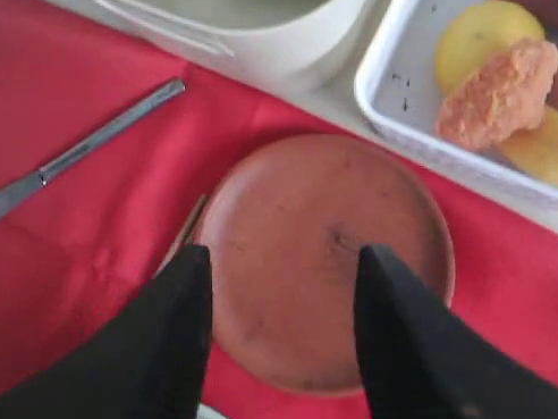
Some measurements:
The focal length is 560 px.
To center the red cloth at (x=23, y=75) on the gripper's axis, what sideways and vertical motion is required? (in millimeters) 171 to the left / 24 down
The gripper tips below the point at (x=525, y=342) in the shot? no
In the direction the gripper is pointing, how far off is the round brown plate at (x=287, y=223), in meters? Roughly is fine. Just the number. 0.19
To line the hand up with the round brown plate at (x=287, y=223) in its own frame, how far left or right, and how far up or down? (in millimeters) 4 to the right / 95 down
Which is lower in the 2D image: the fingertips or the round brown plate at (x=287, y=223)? the fingertips
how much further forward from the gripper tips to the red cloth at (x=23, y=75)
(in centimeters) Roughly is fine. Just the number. 27
